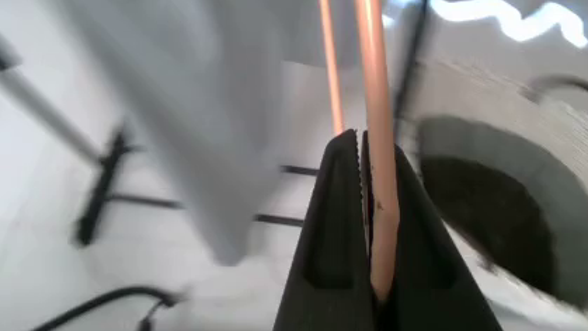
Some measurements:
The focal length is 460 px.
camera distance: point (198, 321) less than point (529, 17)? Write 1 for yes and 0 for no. 1
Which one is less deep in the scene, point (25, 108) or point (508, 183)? point (508, 183)
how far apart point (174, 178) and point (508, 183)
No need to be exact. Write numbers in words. seventy-five centimetres
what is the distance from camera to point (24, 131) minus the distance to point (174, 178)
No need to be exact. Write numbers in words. sixty-nine centimetres
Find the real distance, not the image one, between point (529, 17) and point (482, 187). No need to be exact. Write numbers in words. seventy-four centimetres
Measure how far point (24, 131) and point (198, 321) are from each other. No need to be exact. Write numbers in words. seventy-five centimetres
